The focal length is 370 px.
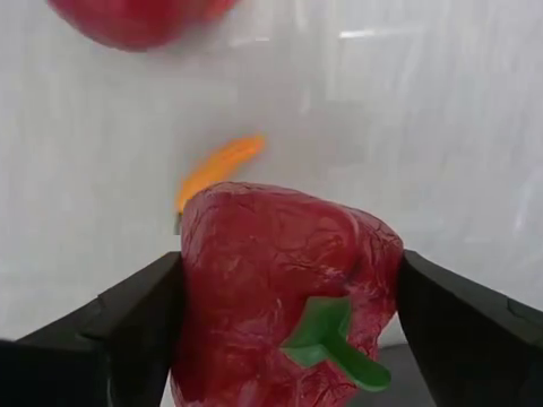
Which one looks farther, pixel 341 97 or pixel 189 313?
pixel 341 97

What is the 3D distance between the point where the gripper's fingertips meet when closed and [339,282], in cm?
2.7

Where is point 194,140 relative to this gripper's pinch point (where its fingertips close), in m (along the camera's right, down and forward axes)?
(-0.046, -0.051, 0.077)

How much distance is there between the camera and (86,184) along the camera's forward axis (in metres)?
0.19

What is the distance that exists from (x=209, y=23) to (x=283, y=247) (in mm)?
131

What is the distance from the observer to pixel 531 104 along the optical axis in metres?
0.19

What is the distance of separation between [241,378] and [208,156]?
12.8 centimetres

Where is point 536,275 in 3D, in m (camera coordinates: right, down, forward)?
(0.157, 0.043, 0.222)

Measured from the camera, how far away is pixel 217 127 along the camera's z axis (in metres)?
0.18

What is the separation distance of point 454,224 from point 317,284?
0.16 meters

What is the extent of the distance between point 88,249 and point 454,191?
0.21 meters

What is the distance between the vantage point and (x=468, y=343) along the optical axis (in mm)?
76

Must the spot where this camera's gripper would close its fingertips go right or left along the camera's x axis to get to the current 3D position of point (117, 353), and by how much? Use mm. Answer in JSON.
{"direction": "left", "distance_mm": 33}

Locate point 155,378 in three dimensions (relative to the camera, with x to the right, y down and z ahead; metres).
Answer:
(-0.026, 0.040, 0.082)

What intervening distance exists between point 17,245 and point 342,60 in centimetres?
20.3

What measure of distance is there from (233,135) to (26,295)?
0.16m

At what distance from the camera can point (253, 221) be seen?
8.4 cm

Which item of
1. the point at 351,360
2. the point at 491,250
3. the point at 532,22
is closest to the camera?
the point at 351,360

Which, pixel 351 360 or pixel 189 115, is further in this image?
pixel 189 115

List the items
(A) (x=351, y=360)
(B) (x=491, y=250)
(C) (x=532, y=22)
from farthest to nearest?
(B) (x=491, y=250)
(C) (x=532, y=22)
(A) (x=351, y=360)

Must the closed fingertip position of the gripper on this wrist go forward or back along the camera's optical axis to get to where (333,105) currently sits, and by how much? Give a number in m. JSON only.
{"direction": "forward", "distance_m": 0.074}

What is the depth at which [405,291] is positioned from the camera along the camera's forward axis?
0.10m

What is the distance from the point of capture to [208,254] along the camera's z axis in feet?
0.27

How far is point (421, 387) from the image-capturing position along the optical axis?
20.5 cm

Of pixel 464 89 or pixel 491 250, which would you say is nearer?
pixel 464 89

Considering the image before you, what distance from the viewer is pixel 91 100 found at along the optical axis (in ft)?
0.58

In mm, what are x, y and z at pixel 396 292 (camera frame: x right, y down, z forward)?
(35, 25, 104)
